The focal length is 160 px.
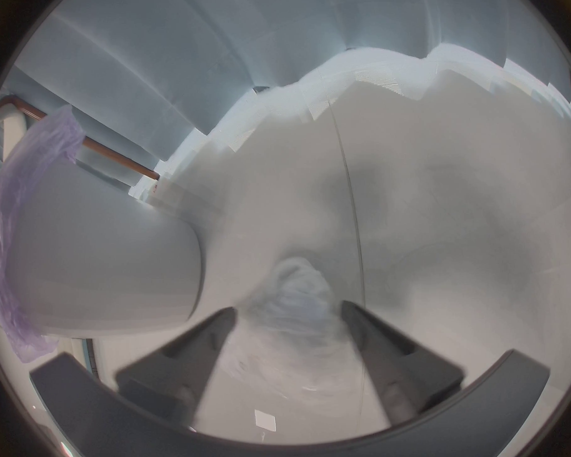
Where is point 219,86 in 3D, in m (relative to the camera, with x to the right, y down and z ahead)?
(-0.131, -0.276, 0.240)

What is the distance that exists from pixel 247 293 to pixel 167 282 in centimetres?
10.5

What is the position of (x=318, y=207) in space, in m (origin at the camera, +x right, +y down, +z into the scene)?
(0.034, -0.022, 0.167)

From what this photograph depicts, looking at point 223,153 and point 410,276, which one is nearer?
point 410,276

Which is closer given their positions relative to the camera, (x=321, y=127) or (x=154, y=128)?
(x=321, y=127)

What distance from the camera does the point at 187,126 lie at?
1.140 ft

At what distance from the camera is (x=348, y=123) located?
0.589 feet

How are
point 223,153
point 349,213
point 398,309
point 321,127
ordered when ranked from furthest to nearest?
point 223,153, point 321,127, point 349,213, point 398,309

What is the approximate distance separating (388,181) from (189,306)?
0.967 feet

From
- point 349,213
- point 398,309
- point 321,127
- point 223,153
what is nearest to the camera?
point 398,309

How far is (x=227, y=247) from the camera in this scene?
207mm

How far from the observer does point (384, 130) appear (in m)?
0.15

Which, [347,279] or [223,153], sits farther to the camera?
[223,153]

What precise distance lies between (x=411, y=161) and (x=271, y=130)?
20.4 cm

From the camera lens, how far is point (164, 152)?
0.37m

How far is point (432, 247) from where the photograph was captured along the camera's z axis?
0.11 metres

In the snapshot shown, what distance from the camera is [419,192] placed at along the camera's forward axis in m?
0.12

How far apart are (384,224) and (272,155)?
0.555ft

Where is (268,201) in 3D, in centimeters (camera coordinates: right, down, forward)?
(-2.1, -3.3, 19.6)

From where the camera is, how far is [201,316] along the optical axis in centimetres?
19.8

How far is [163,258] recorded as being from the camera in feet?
0.57

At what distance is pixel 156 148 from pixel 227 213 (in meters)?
0.36

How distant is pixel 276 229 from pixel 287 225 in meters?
0.01
